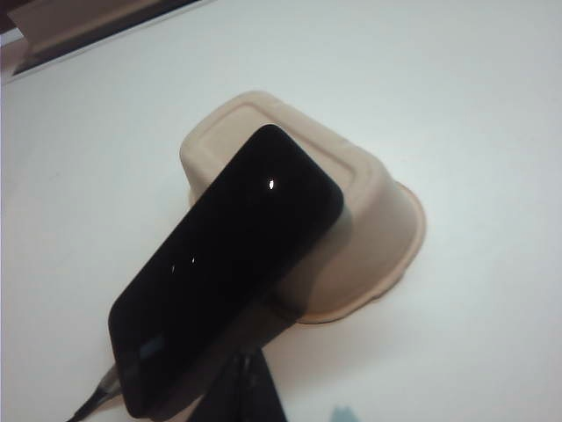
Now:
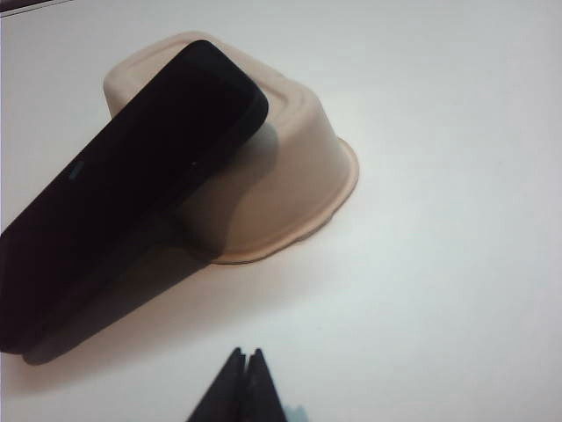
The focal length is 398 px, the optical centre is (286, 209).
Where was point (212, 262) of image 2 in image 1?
[297, 321]
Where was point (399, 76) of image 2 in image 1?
[455, 110]
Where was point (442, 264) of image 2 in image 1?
[517, 322]
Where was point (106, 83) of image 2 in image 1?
[182, 155]
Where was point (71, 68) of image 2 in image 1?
[136, 116]
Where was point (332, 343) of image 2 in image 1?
[419, 404]
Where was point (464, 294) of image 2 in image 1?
[541, 355]
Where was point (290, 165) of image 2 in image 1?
[363, 236]
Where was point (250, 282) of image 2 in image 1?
[335, 342]
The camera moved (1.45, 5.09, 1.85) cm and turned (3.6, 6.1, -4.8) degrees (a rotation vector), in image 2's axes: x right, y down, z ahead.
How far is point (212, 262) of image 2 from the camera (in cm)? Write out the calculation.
Same point in image 1: (297, 321)
Lens distortion: small
With the camera's turn undone = (297, 321) rotated by (-3.6, -6.1, 4.8) degrees = (244, 348)
Disparity in y = 348 − 262 = 86 px
Pixels from centre = 348 − 209 = 139 px
Depth = (focal length × move down − pixels from centre × move ahead) ÷ disparity = (398 × 5.09 − 139 × 1.85) ÷ 86 = (2025.82 − 257.15) ÷ 86 = 1768.67 ÷ 86 = 20.6 cm
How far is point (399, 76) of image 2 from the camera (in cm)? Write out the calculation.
Same point in image 1: (455, 110)
Lens distortion: small
With the camera's turn undone = (455, 110) rotated by (-3.6, -6.1, 4.8) degrees = (411, 151)
Disparity in y = 151 − 76 = 75 px
Pixels from centre = 151 − 209 = -58 px
Depth = (focal length × move down − pixels from centre × move ahead) ÷ disparity = (398 × 5.09 − (-58) × 1.85) ÷ 75 = (2025.82 − (-107.3)) ÷ 75 = 2133.12 ÷ 75 = 28.4 cm
